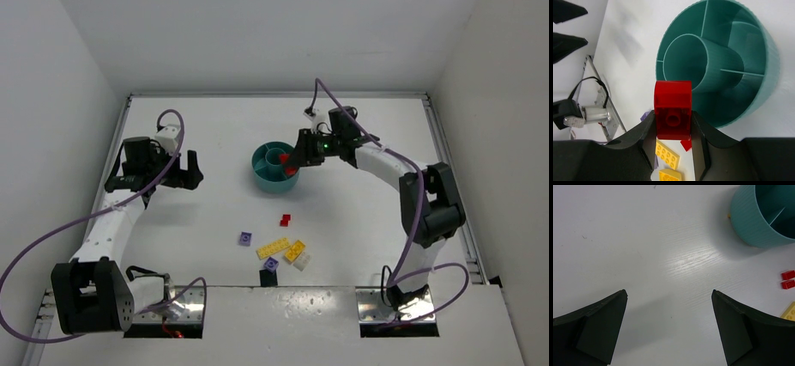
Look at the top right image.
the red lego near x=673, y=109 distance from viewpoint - 13.1 centimeters
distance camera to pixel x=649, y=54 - 38.5 centimeters
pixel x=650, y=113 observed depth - 13.4 centimeters
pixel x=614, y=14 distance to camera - 51.9 centimeters
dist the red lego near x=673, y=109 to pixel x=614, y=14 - 53.1 centimeters
